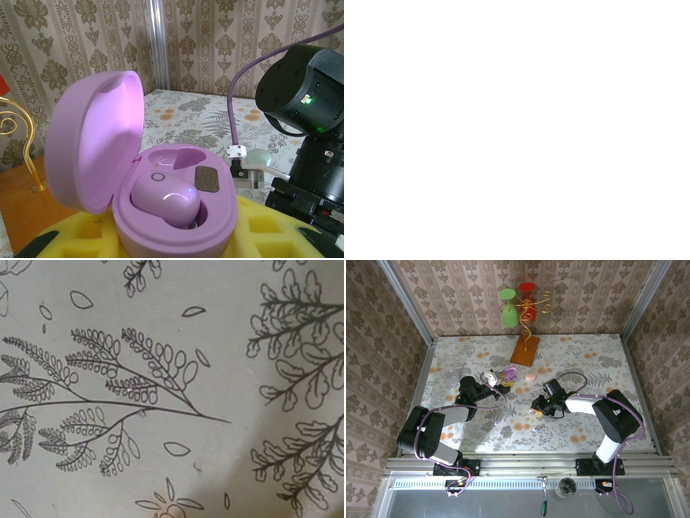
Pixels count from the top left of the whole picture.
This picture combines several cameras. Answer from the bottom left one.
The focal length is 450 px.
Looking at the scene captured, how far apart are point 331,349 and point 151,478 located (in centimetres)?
4.9

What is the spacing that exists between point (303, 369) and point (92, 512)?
7.1cm

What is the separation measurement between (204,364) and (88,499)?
55mm

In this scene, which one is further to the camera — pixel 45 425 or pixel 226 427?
pixel 45 425

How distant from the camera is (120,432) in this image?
101 mm

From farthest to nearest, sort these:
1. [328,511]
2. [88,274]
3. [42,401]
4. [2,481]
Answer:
[2,481] > [42,401] > [88,274] > [328,511]

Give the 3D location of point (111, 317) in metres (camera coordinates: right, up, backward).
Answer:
(-0.012, 0.014, -0.093)

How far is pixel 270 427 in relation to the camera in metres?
0.075

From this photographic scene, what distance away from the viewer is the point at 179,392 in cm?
8.6

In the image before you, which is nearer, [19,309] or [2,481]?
[19,309]

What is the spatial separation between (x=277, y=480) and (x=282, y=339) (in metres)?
0.024

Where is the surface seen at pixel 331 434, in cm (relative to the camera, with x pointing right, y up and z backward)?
(2.5, -0.7, -6.8)

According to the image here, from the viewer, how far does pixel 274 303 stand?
7.0 centimetres

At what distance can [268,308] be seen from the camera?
0.071 m

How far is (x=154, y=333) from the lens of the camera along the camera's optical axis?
0.285 ft

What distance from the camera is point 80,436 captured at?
0.362 ft

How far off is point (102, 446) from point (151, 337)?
0.032 m

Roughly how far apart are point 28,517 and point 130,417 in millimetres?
65

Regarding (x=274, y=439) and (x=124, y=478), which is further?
(x=124, y=478)

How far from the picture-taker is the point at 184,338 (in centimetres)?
8.3

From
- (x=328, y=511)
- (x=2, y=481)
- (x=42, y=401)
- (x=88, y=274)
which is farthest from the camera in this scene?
(x=2, y=481)

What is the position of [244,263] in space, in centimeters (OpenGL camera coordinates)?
(1.1, 1.9, -7.2)

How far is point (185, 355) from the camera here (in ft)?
0.273
